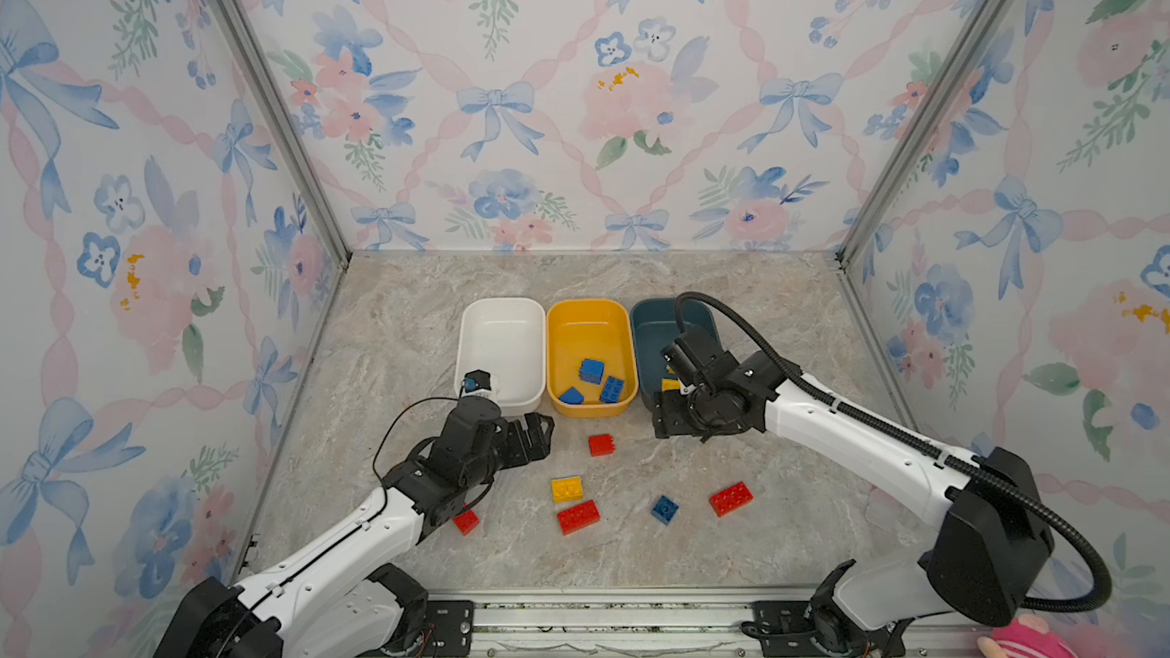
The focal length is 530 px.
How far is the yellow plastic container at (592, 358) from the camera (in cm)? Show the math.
Edge pixels: (592, 299), (592, 417)
Actual span: about 24.1 cm
Span in pixels = 417 - 299 = 118 px
Depth = focal length * actual span / span in pixels = 530 * 24.1 / 118 = 108.2 cm
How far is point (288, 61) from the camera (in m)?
0.916
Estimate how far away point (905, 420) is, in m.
0.991
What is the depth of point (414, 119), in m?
1.006
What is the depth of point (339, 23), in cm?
87.0
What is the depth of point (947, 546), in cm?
44.1
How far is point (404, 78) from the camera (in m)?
0.950
